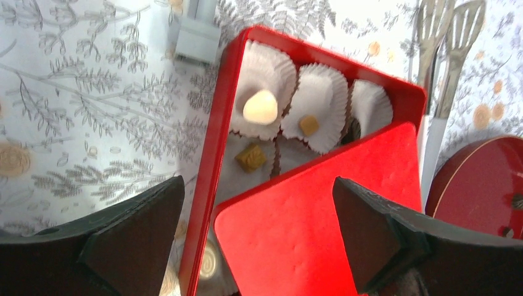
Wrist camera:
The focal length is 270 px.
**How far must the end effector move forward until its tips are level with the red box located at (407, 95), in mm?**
143 millimetres in the pointing direction.

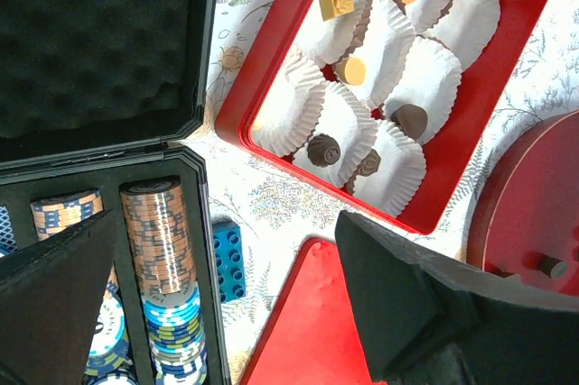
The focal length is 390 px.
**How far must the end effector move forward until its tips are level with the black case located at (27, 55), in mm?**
87 millimetres in the pointing direction.

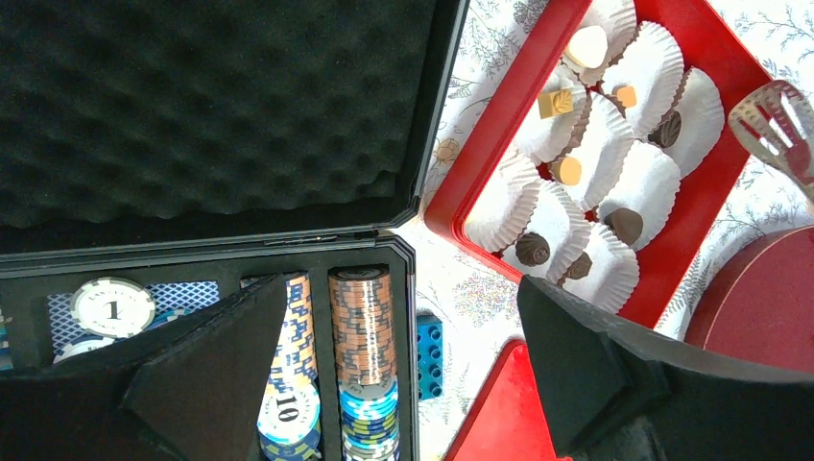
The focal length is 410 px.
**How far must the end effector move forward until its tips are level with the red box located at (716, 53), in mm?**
249 millimetres in the pointing direction.

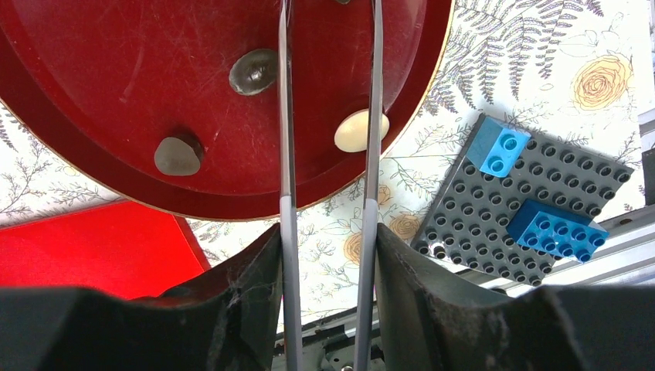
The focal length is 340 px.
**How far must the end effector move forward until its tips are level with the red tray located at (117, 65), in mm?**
133 millimetres in the pointing direction.

